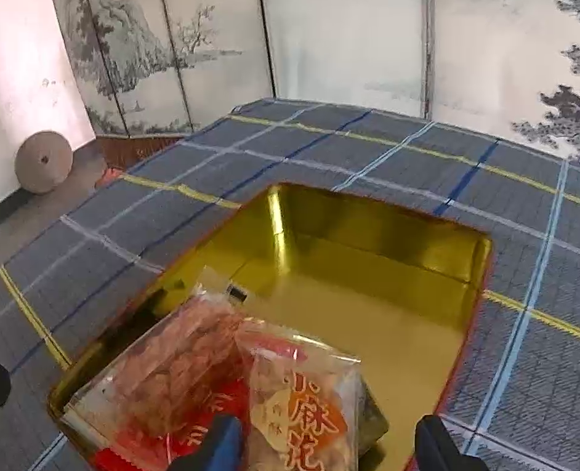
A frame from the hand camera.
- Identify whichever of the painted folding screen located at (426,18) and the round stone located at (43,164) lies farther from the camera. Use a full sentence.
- In terms of distance to the camera, between the painted folding screen located at (426,18) and the round stone located at (43,164) the larger belongs to the round stone.
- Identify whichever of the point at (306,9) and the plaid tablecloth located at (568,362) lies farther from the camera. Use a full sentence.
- In terms of distance to the camera, between the point at (306,9) and the plaid tablecloth located at (568,362) the larger belongs to the point at (306,9).
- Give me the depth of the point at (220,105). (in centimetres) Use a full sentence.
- The distance between the lens and the point at (220,105) is 141.4 cm.
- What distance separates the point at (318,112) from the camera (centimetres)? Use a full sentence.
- The estimated depth of the point at (318,112) from the camera is 62.1 cm.
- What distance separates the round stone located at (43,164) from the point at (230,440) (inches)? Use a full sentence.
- The estimated distance from the point at (230,440) to the round stone located at (43,164) is 118.0 in.
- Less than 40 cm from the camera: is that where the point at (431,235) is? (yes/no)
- yes
